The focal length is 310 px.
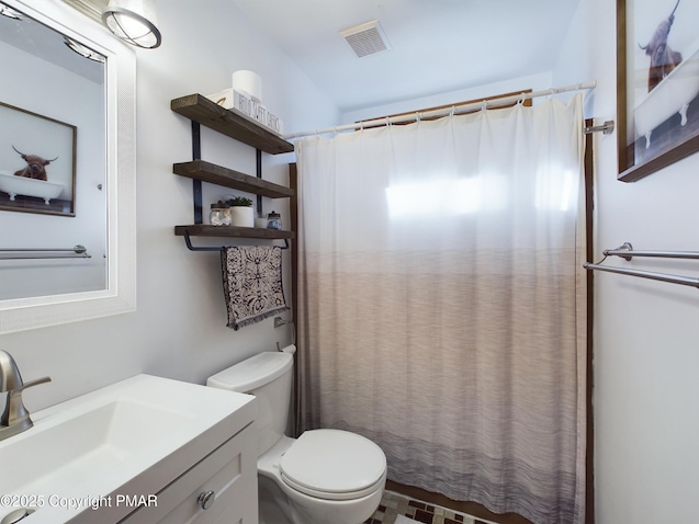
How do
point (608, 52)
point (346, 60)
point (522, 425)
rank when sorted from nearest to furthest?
point (608, 52), point (522, 425), point (346, 60)

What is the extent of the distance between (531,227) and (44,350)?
1.84m

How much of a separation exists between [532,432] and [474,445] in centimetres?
29

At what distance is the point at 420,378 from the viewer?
64.5 inches

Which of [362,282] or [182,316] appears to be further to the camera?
[362,282]

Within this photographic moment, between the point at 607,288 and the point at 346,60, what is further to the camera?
the point at 346,60

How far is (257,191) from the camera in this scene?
158 cm

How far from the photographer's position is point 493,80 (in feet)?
6.81

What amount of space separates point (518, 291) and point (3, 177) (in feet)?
6.13

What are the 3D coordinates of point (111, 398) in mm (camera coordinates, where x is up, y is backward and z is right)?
(-408, -919, -712)

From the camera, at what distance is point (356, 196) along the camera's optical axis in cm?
175

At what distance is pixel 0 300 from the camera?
800 mm

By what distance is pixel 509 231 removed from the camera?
147cm

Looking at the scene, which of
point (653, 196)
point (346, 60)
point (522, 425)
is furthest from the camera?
point (346, 60)

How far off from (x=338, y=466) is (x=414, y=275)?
3.07 ft

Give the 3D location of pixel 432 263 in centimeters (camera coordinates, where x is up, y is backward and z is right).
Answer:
(-1, -159, 43)

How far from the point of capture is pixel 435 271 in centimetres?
159

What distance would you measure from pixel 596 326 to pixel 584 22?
4.49 ft

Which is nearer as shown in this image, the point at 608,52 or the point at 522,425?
the point at 608,52

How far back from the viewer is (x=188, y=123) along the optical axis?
1.27m

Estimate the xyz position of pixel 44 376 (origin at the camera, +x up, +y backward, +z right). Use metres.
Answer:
(-0.32, -0.86, -0.85)

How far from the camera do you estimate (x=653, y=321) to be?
0.87m

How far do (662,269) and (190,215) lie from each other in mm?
1566
